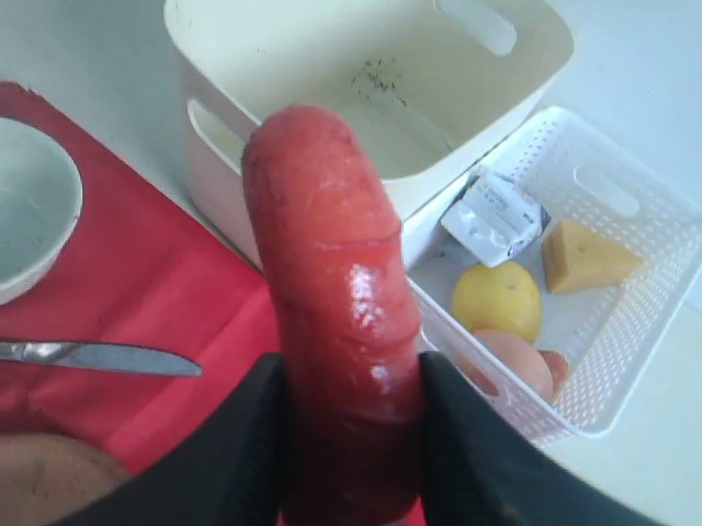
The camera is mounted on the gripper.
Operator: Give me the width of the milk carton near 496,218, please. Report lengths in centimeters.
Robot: The milk carton near 496,218: about 5.3 centimeters.
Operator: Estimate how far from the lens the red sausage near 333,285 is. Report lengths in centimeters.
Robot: I'd estimate 9.0 centimeters.
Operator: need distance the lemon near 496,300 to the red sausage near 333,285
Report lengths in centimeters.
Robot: It comes to 27.1 centimeters.
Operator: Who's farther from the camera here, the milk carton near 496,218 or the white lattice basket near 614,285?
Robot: I think the white lattice basket.
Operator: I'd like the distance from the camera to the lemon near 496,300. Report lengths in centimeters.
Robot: The lemon near 496,300 sits about 34.2 centimeters away.
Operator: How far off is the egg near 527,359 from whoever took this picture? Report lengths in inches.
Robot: The egg near 527,359 sits about 12.1 inches away.
